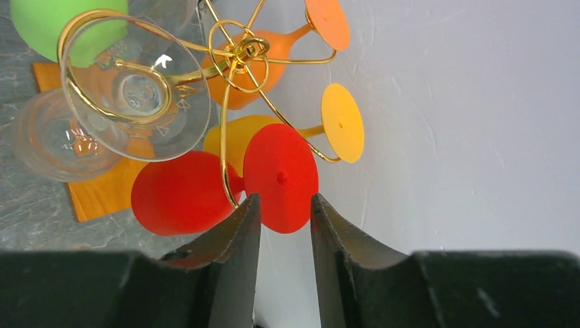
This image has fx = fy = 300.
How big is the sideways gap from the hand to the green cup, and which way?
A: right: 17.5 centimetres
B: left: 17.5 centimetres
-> B
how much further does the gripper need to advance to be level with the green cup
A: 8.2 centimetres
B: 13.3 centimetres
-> B
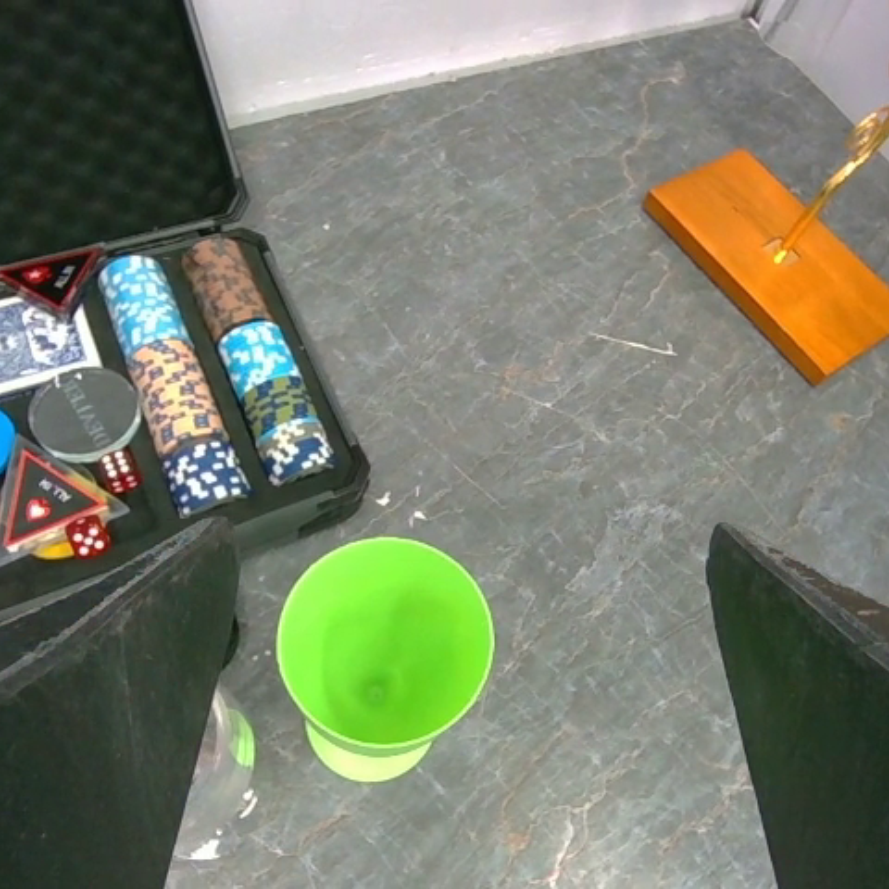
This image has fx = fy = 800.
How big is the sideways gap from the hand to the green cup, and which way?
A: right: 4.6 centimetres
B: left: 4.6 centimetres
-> B
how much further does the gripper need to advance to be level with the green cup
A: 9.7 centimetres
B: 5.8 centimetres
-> A
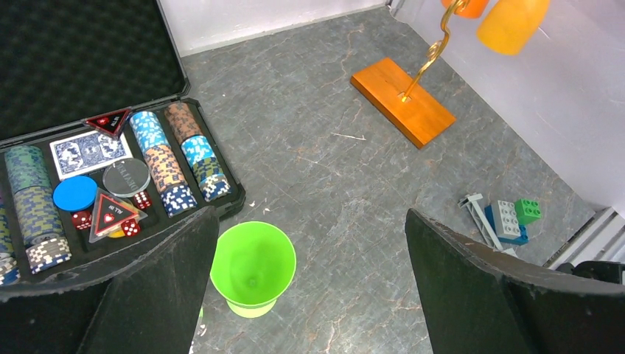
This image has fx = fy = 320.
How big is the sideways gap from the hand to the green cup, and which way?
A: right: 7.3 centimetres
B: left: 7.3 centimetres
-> B
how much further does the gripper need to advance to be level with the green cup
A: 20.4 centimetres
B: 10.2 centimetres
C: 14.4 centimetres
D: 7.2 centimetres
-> D
